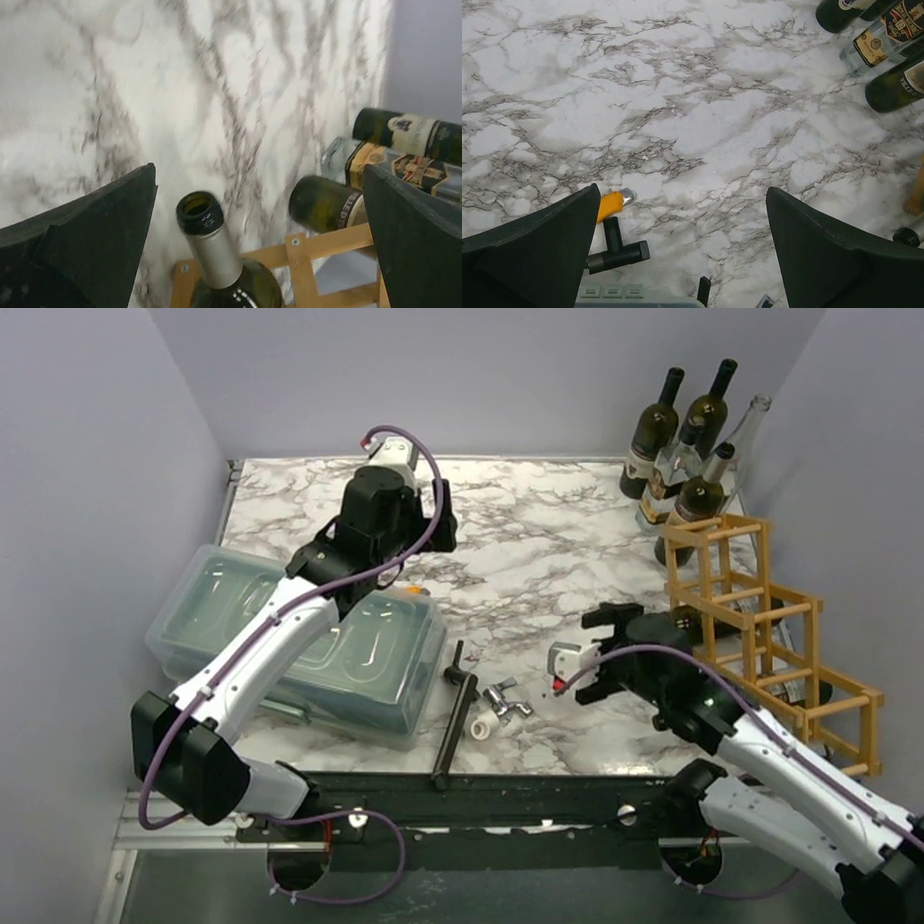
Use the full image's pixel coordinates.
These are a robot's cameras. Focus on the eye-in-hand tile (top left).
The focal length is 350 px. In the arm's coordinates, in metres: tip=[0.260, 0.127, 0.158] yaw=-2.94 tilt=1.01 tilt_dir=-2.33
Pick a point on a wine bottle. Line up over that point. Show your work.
Wine bottle: pixel (233, 290)
Going straight down, the gripper lands at: (93, 113)
Error right in the picture ≈ 0.031 m
Error up in the picture ≈ -0.125 m
Picture right, in the arm's axes = (cos(yaw), sin(yaw)) = (cos(-2.94), sin(-2.94)) = (-0.980, -0.200)
Picture up, in the arm's axes = (-sin(yaw), cos(yaw)) = (0.200, -0.980)
Move = error right * picture right + error up * picture up = 0.031 * (-0.980, -0.200) + (-0.125) * (0.200, -0.980) = (-0.055, 0.116) m
Target = tip + move = (0.260, 0.127) + (-0.055, 0.116) = (0.205, 0.243) m
Length of the move = sqrt((-0.055)^2 + 0.116^2) = 0.128 m
Lined up before the move (within 0.02 m)? 0.128 >= 0.02, so no
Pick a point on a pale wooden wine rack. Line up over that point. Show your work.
Pale wooden wine rack: pixel (327, 243)
Going straight down, the gripper lands at: (93, 113)
Error right in the picture ≈ 0.143 m
Error up in the picture ≈ -0.150 m
Picture right, in the arm's axes = (cos(yaw), sin(yaw)) = (cos(-2.94), sin(-2.94)) = (-0.980, -0.200)
Picture up, in the arm's axes = (-sin(yaw), cos(yaw)) = (0.200, -0.980)
Move = error right * picture right + error up * picture up = 0.143 * (-0.980, -0.200) + (-0.150) * (0.200, -0.980) = (-0.170, 0.118) m
Target = tip + move = (0.260, 0.127) + (-0.170, 0.118) = (0.090, 0.245) m
Length of the move = sqrt((-0.170)^2 + 0.118^2) = 0.207 m
Lined up before the move (within 0.02 m)? 0.207 >= 0.02, so no
